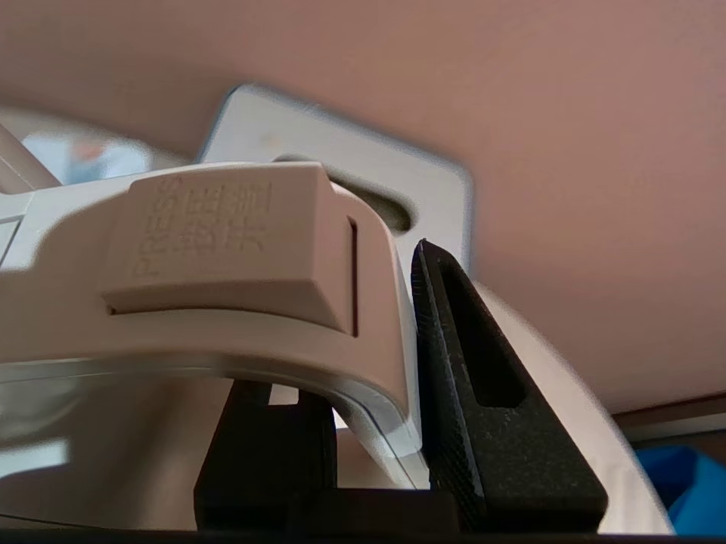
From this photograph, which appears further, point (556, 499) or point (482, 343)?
point (482, 343)

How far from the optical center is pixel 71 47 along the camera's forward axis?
23.3 cm

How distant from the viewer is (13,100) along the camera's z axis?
269mm

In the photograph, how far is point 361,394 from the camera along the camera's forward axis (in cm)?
7.7

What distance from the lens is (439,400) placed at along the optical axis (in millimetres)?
88

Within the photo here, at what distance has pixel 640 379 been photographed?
0.621 m

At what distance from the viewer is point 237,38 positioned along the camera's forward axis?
0.741 ft

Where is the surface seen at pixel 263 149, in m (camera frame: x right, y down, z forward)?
(-0.050, -0.062, 0.244)

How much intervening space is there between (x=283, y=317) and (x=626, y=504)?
399 millimetres

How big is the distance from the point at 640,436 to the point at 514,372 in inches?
30.03

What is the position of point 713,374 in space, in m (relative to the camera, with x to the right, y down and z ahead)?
(0.401, 0.118, 0.580)

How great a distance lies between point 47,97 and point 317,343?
28.1 centimetres

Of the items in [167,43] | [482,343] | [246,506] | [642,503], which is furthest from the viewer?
[642,503]

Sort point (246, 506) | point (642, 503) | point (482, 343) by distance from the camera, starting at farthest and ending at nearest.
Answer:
point (642, 503) → point (482, 343) → point (246, 506)

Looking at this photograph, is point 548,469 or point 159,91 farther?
point 159,91

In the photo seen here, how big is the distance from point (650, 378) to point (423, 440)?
629 mm

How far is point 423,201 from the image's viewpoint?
0.918 feet

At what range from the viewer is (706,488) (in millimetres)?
585

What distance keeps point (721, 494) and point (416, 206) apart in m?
0.579

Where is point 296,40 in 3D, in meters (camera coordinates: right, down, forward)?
(-0.031, -0.108, 0.227)

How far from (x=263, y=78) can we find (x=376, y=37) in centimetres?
6.2

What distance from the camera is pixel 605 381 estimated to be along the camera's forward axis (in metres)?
0.641

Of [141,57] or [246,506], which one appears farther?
[141,57]
